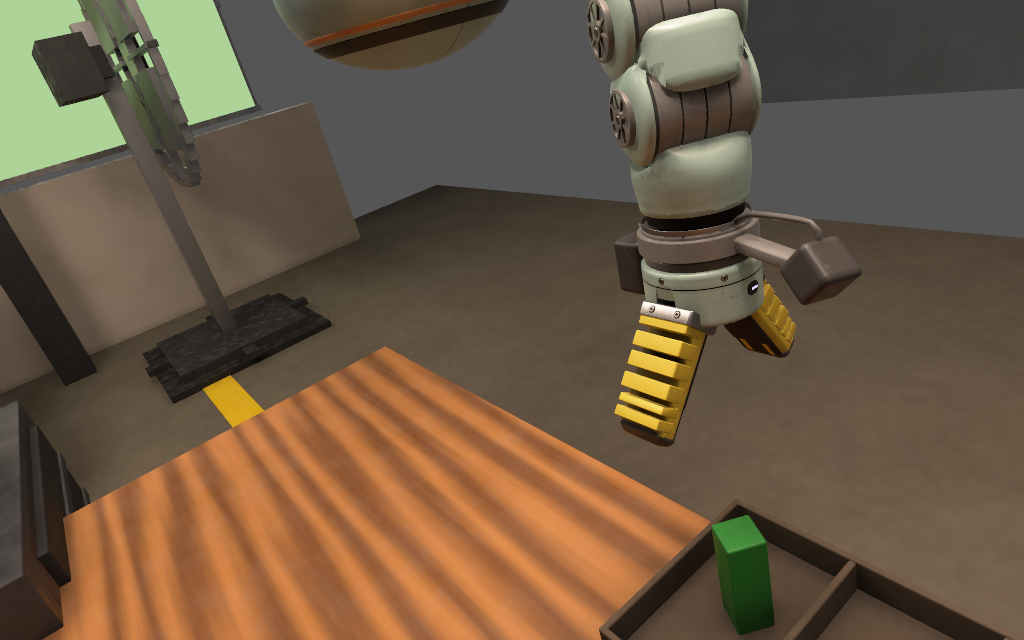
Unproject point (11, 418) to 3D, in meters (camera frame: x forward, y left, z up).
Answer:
(1.061, 0.825, -0.162)

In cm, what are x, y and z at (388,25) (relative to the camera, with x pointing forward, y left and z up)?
(77.3, 14.8, 35.4)

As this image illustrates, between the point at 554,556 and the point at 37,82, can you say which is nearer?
the point at 554,556

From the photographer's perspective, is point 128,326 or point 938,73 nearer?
point 128,326

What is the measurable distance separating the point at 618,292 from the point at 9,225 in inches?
134.65

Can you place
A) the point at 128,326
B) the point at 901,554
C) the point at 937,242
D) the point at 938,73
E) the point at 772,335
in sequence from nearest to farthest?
1. the point at 772,335
2. the point at 901,554
3. the point at 937,242
4. the point at 128,326
5. the point at 938,73

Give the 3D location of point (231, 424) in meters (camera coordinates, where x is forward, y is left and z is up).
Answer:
(2.908, 1.268, -0.472)

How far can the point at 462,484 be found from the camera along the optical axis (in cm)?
75.4

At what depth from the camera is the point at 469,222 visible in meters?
4.911

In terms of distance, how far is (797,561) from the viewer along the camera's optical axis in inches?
21.45

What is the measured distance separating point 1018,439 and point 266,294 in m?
3.920

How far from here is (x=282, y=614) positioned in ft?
2.104

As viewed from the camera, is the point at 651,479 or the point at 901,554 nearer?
the point at 901,554

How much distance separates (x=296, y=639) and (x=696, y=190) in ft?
1.798

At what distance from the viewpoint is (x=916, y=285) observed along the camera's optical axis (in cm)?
255.7

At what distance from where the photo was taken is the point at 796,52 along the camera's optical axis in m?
5.635

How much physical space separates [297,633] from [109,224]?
442.1cm

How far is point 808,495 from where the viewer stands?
1.743m

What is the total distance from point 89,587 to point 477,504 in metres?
0.469

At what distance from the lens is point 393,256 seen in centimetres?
460.7

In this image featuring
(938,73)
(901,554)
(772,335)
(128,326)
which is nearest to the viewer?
(772,335)

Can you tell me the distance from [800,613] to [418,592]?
340 millimetres

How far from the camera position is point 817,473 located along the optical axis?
1.805m
